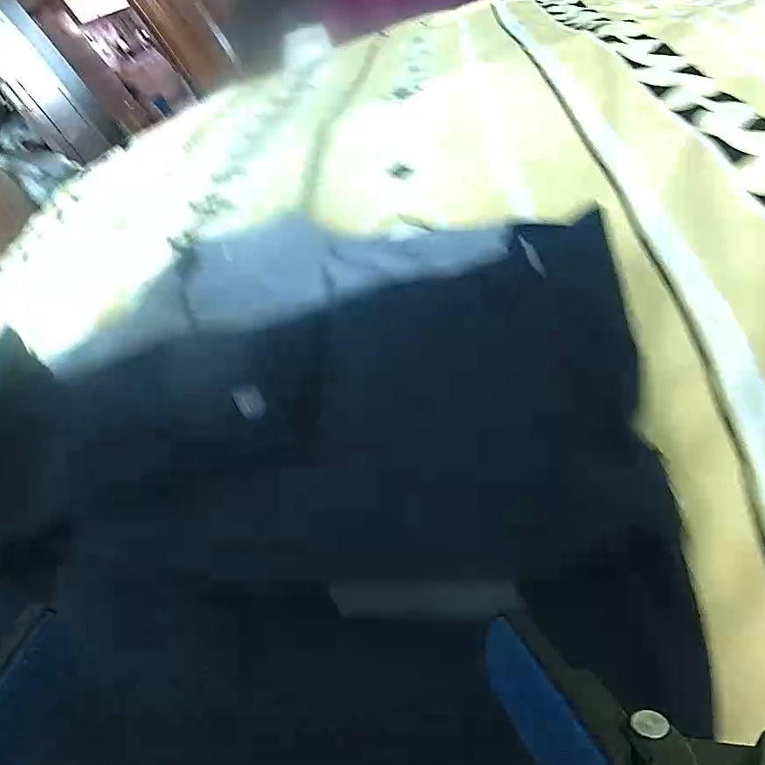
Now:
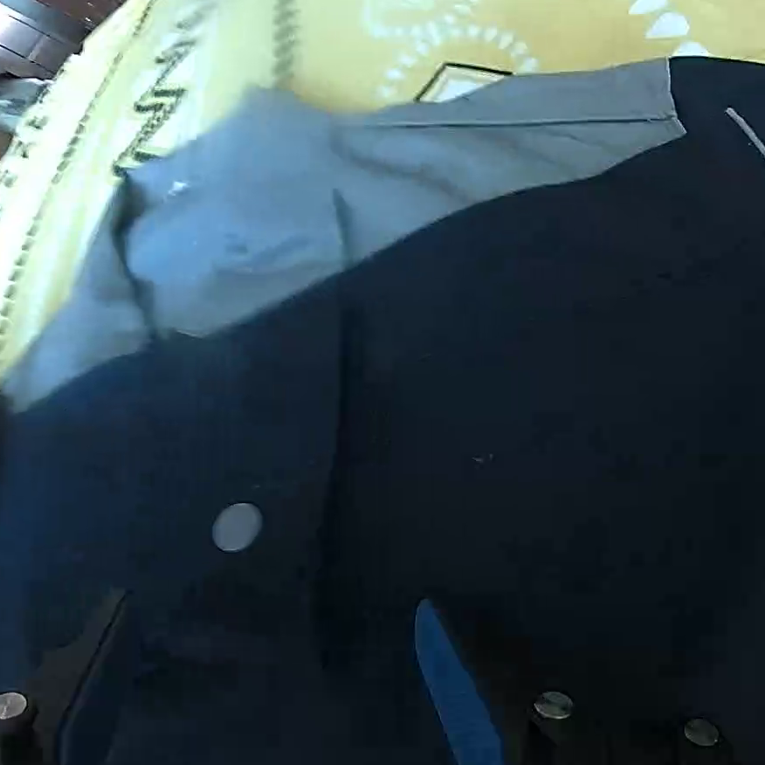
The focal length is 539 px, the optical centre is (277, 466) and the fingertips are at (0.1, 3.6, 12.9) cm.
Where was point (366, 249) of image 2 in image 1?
[337, 297]
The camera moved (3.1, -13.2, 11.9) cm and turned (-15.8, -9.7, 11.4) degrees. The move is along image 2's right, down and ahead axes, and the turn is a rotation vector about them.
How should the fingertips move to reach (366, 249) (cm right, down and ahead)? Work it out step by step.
Match in image 1: (337, 297)
Lens distortion: noticeable, but triangulation still works here
Without the rotation = (337, 297) rotated by (15.8, 9.7, -11.4) degrees = (390, 84)
Disparity in y = 84 - 249 = -165 px
Pixels from centre = 84 - 466 = -382 px
Depth = (focal length · move down - pixels from centre · move ahead) / disparity = (539 · (-13.2) - (-382) · 11.9) / (-165) = (-7114.8 - (-4545.8)) / (-165) = -2569 / (-165) = 15.6 cm
Right of the camera ≈ 2.7 cm
Down from the camera ≈ -6.7 cm
Offset = (right, down, depth) - fingertips = (2.7, -6.7, 15.6) - (0.1, 3.6, 12.9) = (2.6, -10.3, 2.7) cm
Between the fingers? no
